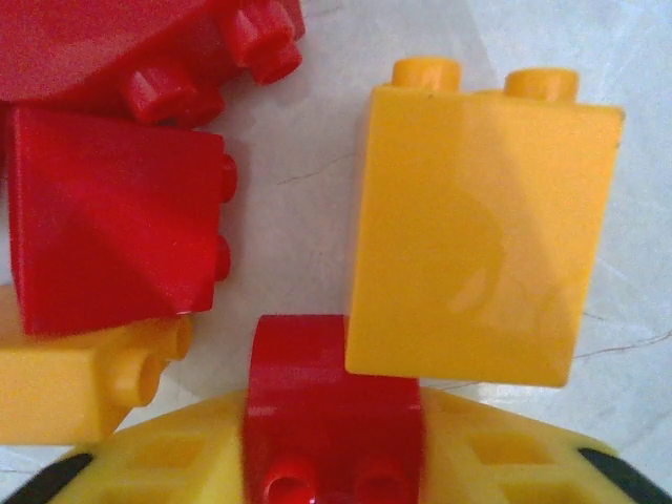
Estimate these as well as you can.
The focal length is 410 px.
The yellow lego at (484,186) is approximately 31 millimeters in width.
The camera is separated from the yellow lego at (484,186) by 51 millimeters.
The straight-line distance between the red plastic building brick at (332,435) and the yellow lego at (484,186) is 47 millimeters.
The scene depth at the red plastic building brick at (332,435) is 70 millimeters.
